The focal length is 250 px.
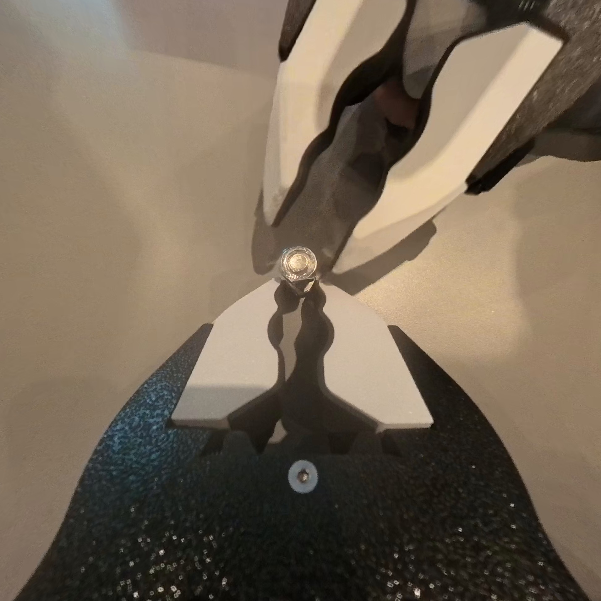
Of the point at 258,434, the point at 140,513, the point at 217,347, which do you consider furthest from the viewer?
the point at 258,434

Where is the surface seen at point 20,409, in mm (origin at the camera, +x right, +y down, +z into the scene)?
(-151, 58, 136)

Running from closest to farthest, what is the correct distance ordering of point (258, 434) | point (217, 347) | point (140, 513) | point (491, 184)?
point (140, 513) → point (217, 347) → point (258, 434) → point (491, 184)

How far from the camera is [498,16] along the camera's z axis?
0.079 metres

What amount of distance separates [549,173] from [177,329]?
0.810 feet

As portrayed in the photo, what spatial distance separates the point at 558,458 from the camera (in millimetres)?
128

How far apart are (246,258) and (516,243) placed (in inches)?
6.36

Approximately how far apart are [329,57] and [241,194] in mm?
90

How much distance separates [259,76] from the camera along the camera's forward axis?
177 millimetres

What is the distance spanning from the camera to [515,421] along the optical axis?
0.132m

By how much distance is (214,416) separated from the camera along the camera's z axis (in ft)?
0.210

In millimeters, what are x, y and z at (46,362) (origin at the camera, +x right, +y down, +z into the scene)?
(-142, 34, 141)

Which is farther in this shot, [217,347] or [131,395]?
[131,395]

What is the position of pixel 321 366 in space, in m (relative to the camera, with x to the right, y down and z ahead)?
(0.006, 0.021, 0.079)

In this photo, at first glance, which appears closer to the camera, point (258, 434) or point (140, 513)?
point (140, 513)

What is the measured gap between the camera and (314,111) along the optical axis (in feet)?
0.294

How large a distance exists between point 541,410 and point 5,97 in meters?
0.389

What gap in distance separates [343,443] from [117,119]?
0.816 ft

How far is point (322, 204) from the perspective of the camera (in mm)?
158

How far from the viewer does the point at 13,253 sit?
0.503ft

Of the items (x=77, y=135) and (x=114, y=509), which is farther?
(x=77, y=135)

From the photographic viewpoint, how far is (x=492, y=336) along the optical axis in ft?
0.463

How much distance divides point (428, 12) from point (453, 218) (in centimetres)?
9.6
